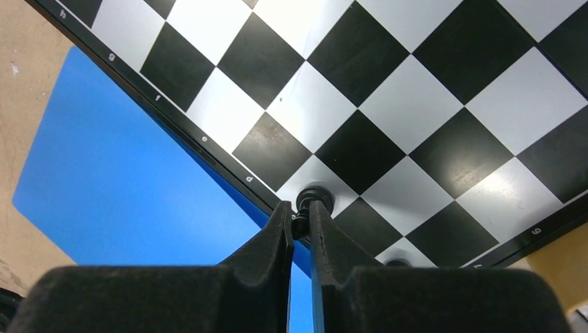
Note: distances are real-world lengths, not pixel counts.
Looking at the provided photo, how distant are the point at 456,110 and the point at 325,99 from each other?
0.186 feet

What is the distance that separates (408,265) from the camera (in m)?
0.173

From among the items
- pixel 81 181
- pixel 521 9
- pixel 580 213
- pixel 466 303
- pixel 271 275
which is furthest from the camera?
pixel 81 181

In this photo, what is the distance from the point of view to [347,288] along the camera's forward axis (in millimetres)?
39

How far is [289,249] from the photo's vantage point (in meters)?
0.102

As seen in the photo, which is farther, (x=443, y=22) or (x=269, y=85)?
(x=269, y=85)

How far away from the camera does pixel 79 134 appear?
218 mm

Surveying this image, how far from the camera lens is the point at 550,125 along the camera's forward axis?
0.427 ft

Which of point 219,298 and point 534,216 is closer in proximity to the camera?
point 219,298

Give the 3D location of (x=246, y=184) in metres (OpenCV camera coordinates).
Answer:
(-0.026, 0.010, 0.183)

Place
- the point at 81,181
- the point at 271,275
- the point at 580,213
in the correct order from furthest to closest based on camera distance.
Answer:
1. the point at 81,181
2. the point at 580,213
3. the point at 271,275

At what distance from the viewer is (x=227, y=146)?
176mm

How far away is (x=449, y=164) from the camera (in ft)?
0.484

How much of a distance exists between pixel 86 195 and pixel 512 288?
26.4 cm

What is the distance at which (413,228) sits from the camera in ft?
0.540

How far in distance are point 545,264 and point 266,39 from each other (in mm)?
162

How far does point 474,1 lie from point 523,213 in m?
0.094

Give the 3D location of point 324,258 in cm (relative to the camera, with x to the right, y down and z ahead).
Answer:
(0.7, 2.3, 8.2)

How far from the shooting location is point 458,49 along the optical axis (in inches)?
5.09

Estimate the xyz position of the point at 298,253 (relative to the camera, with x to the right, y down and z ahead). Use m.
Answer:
(0.002, 0.051, 0.193)

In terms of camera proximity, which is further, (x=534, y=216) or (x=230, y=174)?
(x=230, y=174)

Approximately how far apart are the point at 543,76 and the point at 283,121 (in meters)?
0.109

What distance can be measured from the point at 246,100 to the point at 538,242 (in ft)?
0.503
